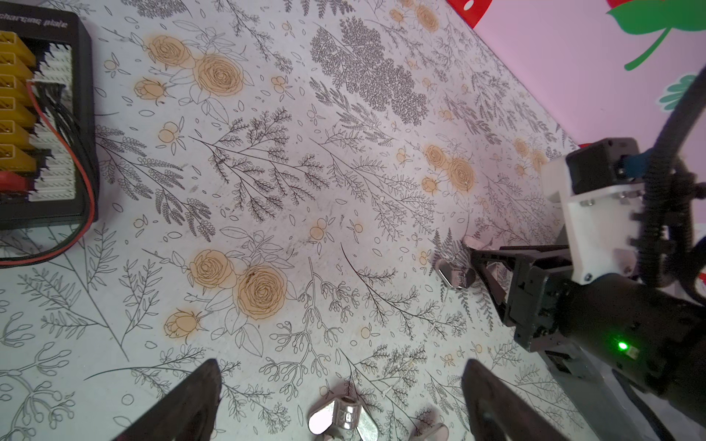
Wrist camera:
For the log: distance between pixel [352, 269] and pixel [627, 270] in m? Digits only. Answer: 0.212
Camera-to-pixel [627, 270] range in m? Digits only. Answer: 0.187
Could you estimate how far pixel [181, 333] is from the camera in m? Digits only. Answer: 0.174
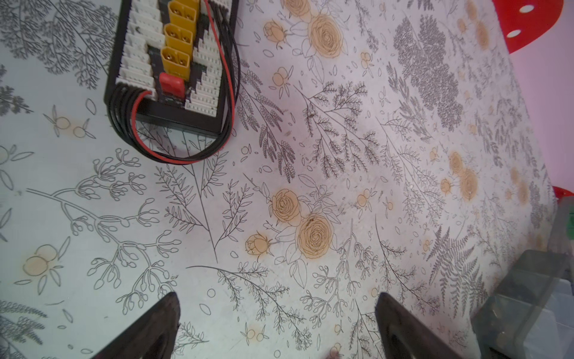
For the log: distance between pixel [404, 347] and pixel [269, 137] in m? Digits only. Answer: 0.150
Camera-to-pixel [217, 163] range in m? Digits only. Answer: 0.158
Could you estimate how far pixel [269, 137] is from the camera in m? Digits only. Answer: 0.175
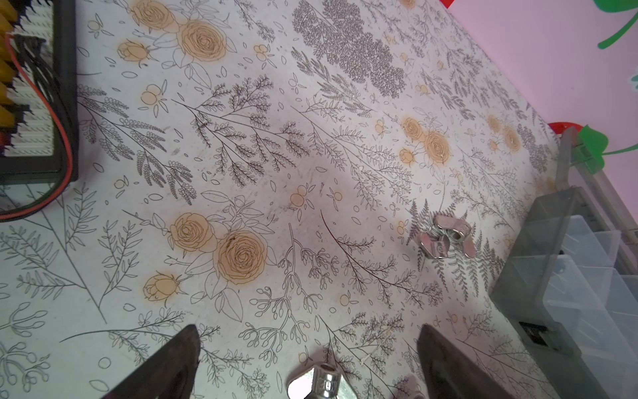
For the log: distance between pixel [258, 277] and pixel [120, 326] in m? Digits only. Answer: 0.091
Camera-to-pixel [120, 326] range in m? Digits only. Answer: 0.144
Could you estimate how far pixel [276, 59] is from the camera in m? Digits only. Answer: 0.226
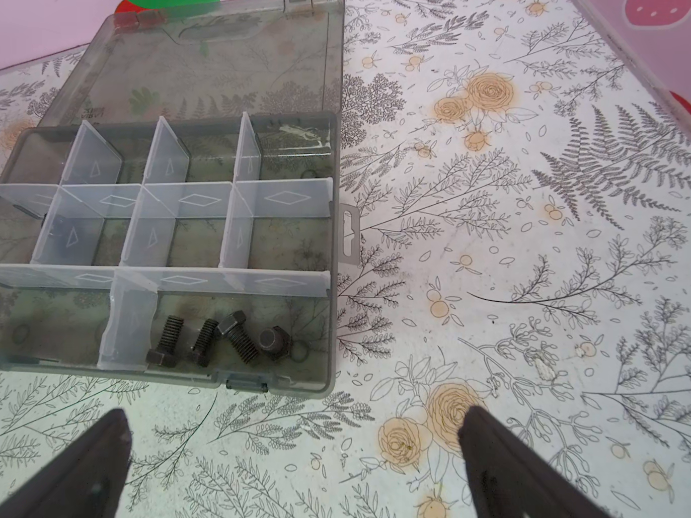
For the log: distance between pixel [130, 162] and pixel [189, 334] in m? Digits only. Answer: 0.183
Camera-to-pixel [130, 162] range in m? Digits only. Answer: 0.310
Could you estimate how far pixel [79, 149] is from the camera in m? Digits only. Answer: 0.254
